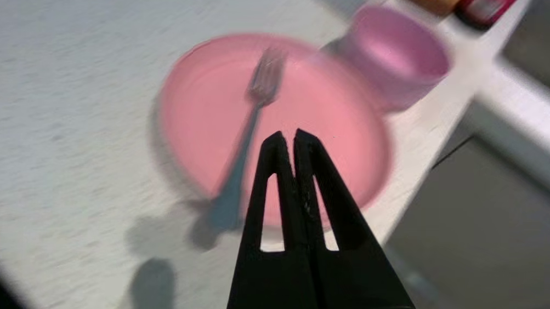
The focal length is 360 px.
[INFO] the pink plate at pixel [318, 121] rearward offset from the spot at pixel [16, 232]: 117 millimetres
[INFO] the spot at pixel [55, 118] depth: 263 millimetres
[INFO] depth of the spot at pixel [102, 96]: 286 millimetres
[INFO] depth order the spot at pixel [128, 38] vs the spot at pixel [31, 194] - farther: The spot at pixel [128, 38]
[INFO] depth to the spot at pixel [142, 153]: 268 millimetres
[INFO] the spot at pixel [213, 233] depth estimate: 249 millimetres
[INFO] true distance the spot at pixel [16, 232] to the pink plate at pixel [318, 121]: 245 millimetres
